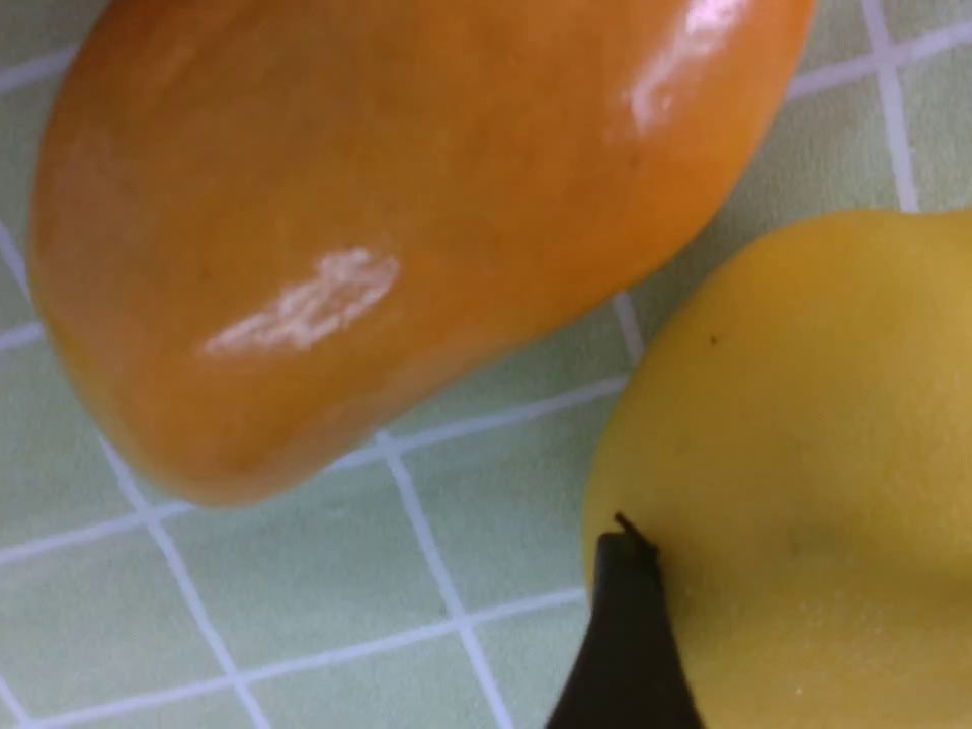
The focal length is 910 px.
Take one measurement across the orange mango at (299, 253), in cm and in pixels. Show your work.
True size ≈ 7.7 cm
Opposite edges: (30, 253), (675, 253)
Apparent size = 675 - 30 = 645 px
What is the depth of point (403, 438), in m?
0.162
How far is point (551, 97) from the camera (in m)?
0.092
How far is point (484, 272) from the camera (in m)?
0.102
